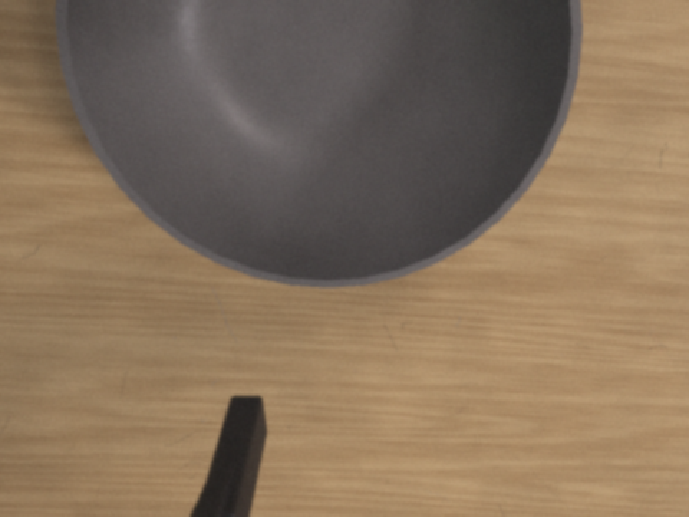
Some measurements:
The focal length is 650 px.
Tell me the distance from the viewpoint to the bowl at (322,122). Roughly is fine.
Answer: Somewhere near 23 cm.
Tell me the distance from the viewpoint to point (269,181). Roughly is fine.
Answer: Somewhere near 24 cm.
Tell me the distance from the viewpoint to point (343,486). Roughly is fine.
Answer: Somewhere near 34 cm.
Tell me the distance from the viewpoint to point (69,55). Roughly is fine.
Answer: Somewhere near 18 cm.
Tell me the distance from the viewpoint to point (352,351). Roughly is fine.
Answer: Somewhere near 29 cm.
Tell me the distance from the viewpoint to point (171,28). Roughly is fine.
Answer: Somewhere near 21 cm.
